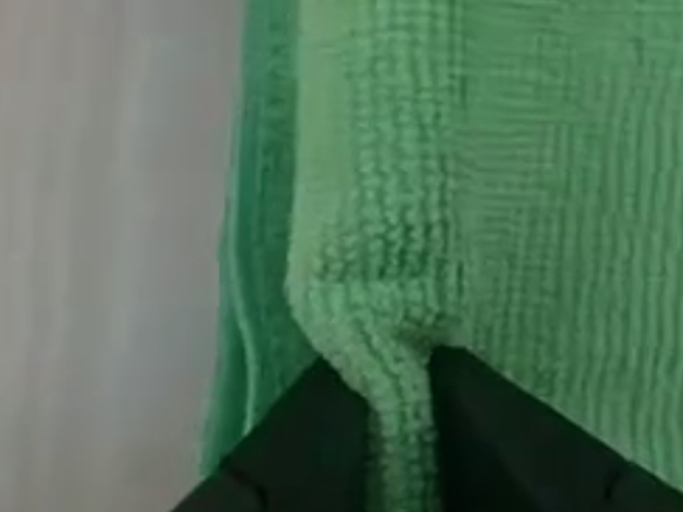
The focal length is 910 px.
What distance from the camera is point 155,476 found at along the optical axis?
0.425 ft

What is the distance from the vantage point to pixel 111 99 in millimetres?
137

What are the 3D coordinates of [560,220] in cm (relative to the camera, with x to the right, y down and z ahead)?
(2.9, -0.5, 12.2)

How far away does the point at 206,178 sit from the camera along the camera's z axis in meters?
0.135

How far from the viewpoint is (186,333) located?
132 millimetres

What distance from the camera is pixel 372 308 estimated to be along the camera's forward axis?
0.103 meters

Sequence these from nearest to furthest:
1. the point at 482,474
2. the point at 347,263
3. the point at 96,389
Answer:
the point at 482,474
the point at 347,263
the point at 96,389

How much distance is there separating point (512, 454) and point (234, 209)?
0.062 meters

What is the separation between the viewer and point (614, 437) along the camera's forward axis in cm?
11.8

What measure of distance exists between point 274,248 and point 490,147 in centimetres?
3.1

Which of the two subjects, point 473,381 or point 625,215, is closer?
point 473,381

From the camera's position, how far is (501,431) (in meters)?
0.082

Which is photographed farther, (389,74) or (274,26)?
(274,26)

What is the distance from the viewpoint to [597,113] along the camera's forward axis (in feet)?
0.408

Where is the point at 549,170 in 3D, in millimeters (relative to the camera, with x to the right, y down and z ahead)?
(28, -11, 122)

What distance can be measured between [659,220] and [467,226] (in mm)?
29

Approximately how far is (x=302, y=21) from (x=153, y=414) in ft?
0.195

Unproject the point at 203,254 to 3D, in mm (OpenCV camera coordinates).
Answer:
(-20, 0, 134)

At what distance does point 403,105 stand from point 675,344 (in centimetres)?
4.9

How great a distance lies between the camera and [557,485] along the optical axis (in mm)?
72

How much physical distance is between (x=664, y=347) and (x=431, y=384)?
0.129 ft

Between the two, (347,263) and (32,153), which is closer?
(347,263)

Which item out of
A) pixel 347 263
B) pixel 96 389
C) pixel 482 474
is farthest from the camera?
pixel 96 389
